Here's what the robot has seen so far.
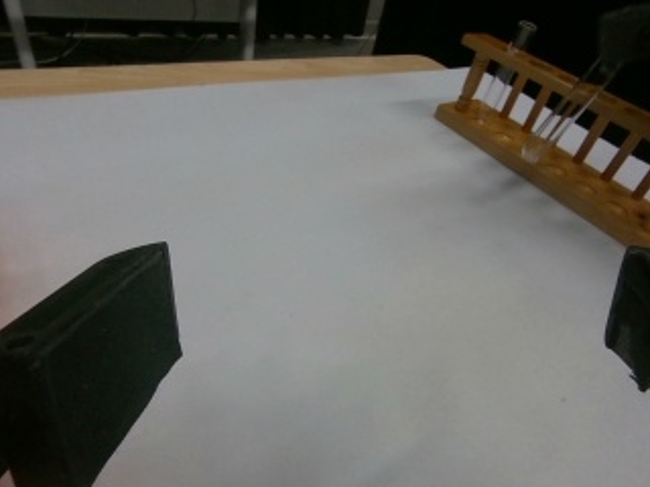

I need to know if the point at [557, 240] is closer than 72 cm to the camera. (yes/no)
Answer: Yes.
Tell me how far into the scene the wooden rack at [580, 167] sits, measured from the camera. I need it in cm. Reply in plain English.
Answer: 39.7 cm, roughly.
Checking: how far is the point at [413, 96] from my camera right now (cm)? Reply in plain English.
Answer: Its depth is about 49.1 cm.
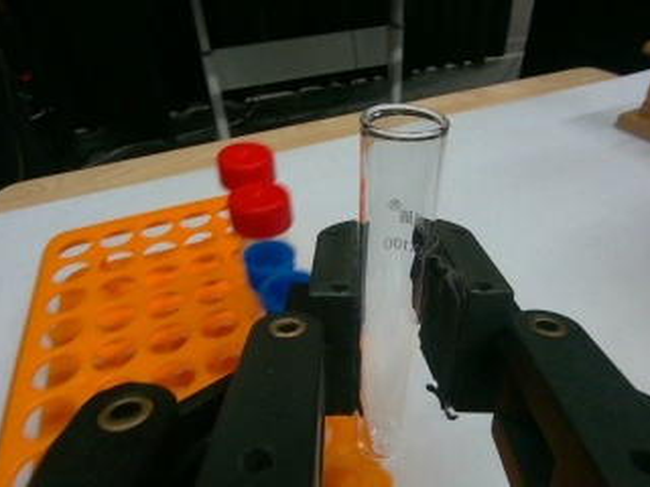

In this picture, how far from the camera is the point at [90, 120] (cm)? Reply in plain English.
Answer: 181.0 cm, roughly.
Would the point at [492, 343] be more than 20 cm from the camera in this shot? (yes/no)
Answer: No.
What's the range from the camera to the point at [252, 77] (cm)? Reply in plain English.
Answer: Somewhere near 170.1 cm.
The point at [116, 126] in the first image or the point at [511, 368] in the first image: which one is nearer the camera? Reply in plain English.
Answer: That would be the point at [511, 368] in the first image.
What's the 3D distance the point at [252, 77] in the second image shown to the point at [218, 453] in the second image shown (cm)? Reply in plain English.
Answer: It's about 179.7 cm.
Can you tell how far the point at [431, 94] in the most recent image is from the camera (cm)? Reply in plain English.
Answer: It's roughly 216.6 cm from the lens.
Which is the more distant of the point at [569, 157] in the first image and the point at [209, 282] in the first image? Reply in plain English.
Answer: It's the point at [569, 157] in the first image.
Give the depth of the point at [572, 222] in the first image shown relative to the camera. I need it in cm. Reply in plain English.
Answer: Approximately 35.0 cm.
